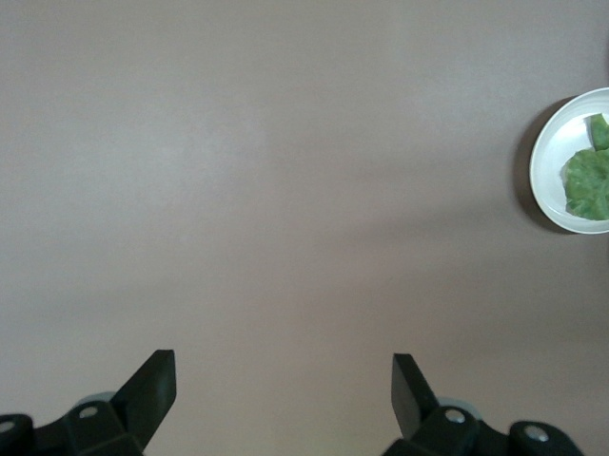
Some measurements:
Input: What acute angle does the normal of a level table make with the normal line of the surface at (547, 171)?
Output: around 5°
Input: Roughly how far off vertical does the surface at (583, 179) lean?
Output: around 81°
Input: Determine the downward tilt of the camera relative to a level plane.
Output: around 79°
